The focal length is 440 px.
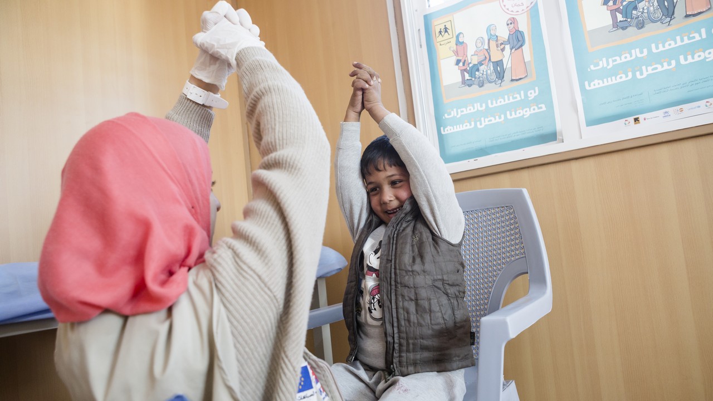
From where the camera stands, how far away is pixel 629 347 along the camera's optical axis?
1.21 metres

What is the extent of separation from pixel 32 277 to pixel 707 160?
5.43ft

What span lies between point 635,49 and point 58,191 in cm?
176

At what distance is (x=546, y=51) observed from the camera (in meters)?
1.38

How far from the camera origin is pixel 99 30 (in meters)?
1.58

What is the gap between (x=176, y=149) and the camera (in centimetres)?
52

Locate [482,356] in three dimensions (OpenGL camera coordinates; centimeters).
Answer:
(20, -25, -71)

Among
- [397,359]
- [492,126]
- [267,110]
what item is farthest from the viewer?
[492,126]

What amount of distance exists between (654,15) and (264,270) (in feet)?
4.32

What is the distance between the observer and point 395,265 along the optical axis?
3.23 ft

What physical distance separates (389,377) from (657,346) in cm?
78

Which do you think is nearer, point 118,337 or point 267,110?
point 118,337

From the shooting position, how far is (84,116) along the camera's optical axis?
4.84 feet

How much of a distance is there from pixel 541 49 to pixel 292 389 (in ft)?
4.30

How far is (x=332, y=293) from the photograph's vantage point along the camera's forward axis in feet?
5.81

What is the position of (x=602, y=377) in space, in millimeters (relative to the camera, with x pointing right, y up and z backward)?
(697, -502, -1247)

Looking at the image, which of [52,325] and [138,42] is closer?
[52,325]

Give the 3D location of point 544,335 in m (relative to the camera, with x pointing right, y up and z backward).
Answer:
(0.57, -0.41, -1.33)

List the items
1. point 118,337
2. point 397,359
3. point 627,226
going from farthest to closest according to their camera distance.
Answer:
1. point 627,226
2. point 397,359
3. point 118,337

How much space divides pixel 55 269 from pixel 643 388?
4.56ft

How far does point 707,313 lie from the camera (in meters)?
1.12

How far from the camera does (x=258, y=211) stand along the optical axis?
1.61 ft

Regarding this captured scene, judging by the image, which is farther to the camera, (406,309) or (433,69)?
(433,69)
